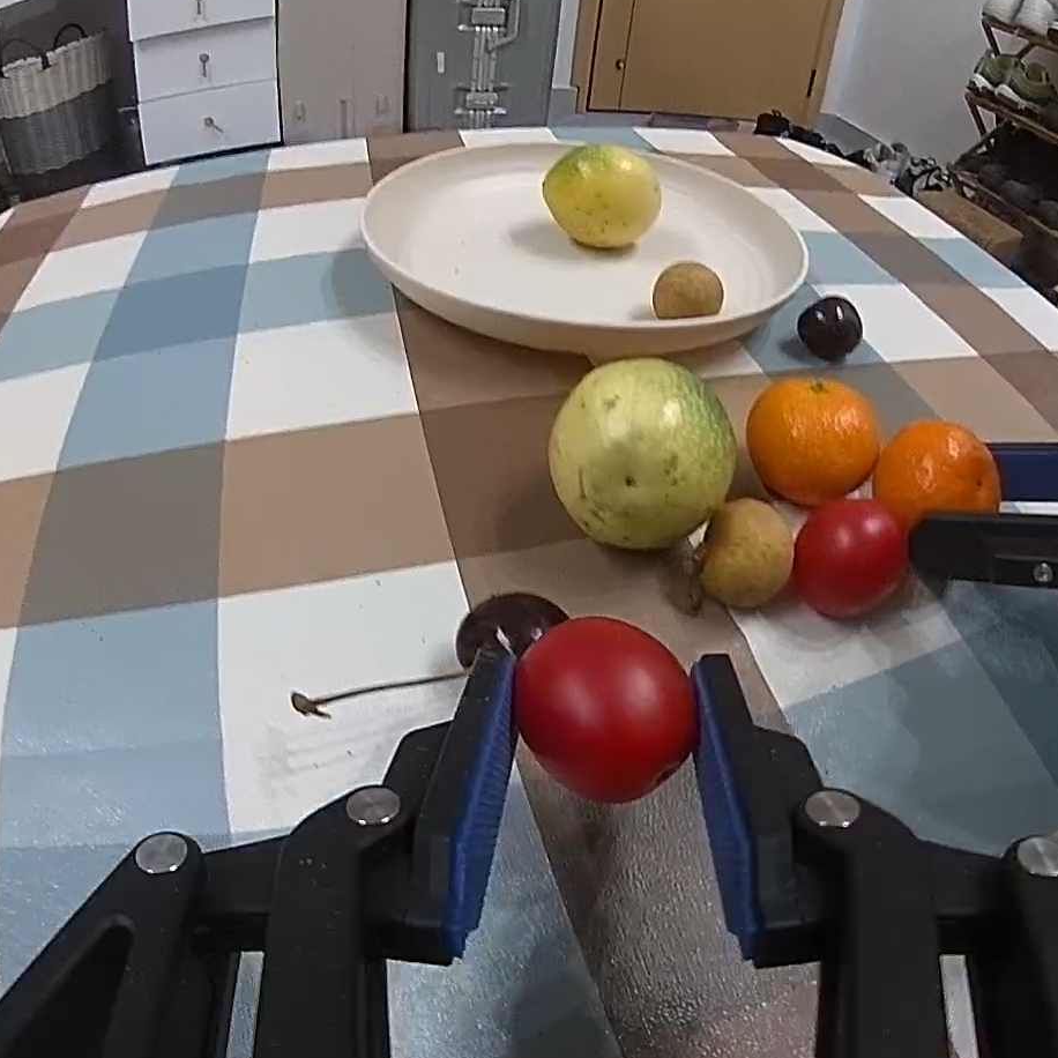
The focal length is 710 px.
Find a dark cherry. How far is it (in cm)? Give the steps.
Pixel: (504, 620)
Opposite edges: (455, 637), (564, 612)
Apparent size = sqrt((564 - 455)^2 + (637 - 612)^2) = 112 px
Real size ≈ 2.5 cm
Distance = focal length * real size / apparent size = 710 * 2.5 / 112 = 15.8 cm
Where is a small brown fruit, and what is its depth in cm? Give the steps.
Pixel: (690, 287)
Opposite edges: (653, 290), (723, 290)
Apparent size = 723 - 653 = 70 px
Real size ≈ 2.7 cm
Distance = focal length * real size / apparent size = 710 * 2.7 / 70 = 27.4 cm
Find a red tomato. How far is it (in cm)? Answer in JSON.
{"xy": [606, 709], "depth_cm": 10.6}
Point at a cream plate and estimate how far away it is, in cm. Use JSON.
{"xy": [459, 229], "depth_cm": 31.9}
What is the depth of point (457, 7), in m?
1.328
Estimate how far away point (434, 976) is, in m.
0.112
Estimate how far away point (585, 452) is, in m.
0.169
